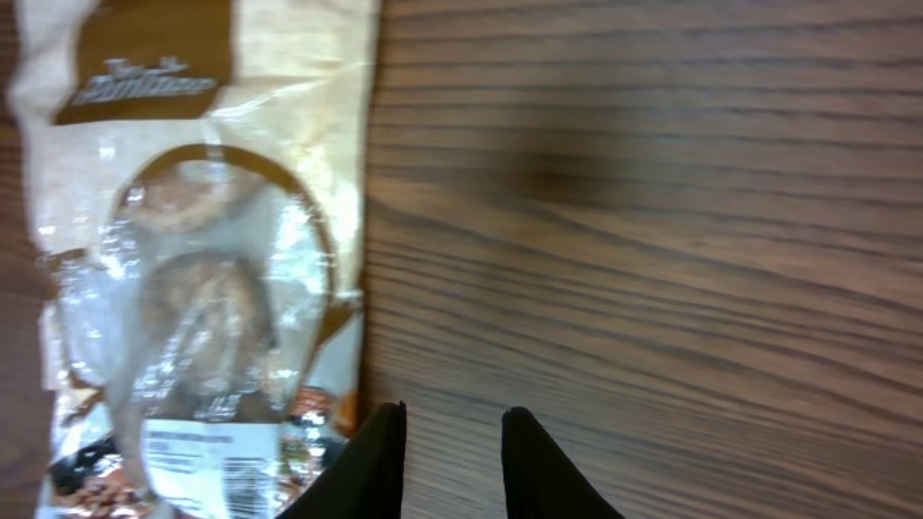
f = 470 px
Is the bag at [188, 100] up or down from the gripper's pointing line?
Up.
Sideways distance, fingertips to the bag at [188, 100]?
0.089 m left.
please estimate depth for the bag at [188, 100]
0.152 m.
